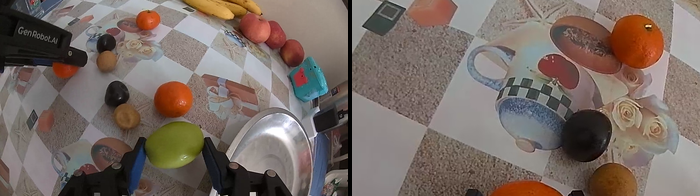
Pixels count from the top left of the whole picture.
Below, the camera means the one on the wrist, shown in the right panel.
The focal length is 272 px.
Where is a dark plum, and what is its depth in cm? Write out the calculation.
Location: (588, 136)
Opposite edges: (586, 109), (586, 162)
Apparent size = 162 - 109 = 53 px
True size ≈ 2.7 cm
Distance from the camera = focal length · true size / apparent size = 272 · 2.7 / 53 = 13.9 cm
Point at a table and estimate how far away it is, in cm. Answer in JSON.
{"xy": [362, 132], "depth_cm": 12.7}
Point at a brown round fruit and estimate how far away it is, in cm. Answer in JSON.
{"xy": [613, 187], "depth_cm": 12.6}
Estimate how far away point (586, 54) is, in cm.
16.6
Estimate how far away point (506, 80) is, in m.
0.150
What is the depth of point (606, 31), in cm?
17.5
